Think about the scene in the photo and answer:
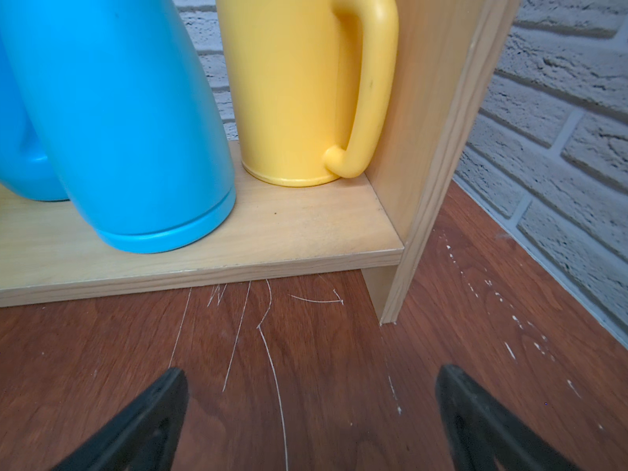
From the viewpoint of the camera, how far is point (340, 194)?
0.188 metres

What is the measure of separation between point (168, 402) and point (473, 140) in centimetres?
46.1

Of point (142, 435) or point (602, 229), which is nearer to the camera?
point (142, 435)

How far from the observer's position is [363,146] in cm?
15.0

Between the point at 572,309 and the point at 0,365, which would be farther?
the point at 572,309

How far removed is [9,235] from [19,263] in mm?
31

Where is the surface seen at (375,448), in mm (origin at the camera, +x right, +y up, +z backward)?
(36, -115, -155)

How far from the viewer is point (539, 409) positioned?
0.559 feet

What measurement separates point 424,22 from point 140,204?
153mm

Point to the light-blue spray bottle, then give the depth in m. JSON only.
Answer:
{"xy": [126, 122], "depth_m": 0.110}

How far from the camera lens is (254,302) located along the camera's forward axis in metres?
0.224

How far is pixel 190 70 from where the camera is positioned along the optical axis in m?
0.123

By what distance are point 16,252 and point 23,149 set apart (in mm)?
56

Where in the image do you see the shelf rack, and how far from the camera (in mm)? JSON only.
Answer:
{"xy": [317, 229], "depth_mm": 164}

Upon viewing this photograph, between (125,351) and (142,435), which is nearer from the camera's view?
(142,435)

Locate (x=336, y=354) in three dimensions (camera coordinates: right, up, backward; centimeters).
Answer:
(1.6, -8.0, -19.3)

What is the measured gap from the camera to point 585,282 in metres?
0.262

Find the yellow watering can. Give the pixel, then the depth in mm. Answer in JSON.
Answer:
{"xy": [289, 89], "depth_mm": 156}

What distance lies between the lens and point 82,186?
124 mm

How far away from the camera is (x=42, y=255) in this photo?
14.8cm
